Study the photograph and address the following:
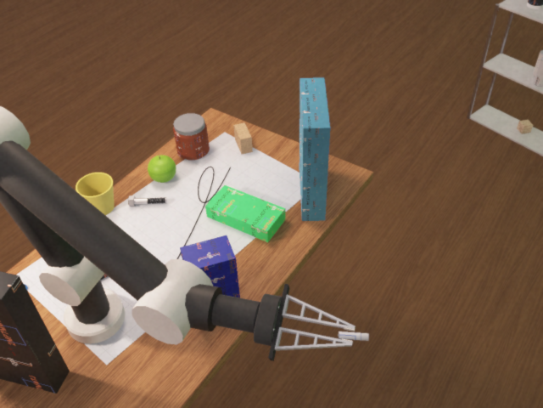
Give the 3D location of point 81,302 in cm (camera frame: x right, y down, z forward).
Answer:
(-36.6, 18.9, 112.1)

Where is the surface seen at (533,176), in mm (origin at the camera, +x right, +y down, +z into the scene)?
(1229, -129, 2730)

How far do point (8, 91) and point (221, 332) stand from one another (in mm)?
2745

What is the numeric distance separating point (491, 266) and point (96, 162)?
1894 mm

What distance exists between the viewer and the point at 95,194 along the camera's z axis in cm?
146.4

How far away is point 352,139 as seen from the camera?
2.959 metres

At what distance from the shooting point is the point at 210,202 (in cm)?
140.8

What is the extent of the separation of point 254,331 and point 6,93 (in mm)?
3008

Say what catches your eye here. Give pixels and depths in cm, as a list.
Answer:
- bolt (145, 201): 144.9 cm
- cup (96, 188): 145.7 cm

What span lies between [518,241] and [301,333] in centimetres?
186.4

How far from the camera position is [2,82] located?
343.1 cm

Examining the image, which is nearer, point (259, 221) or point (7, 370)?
point (7, 370)

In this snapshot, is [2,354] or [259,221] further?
[259,221]

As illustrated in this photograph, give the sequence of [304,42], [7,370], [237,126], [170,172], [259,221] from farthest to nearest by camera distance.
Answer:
[304,42]
[237,126]
[170,172]
[259,221]
[7,370]

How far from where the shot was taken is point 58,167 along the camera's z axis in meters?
2.868

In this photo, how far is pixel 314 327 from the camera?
217.1cm

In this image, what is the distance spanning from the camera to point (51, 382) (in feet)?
3.540

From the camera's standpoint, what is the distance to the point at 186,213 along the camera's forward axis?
1438 mm
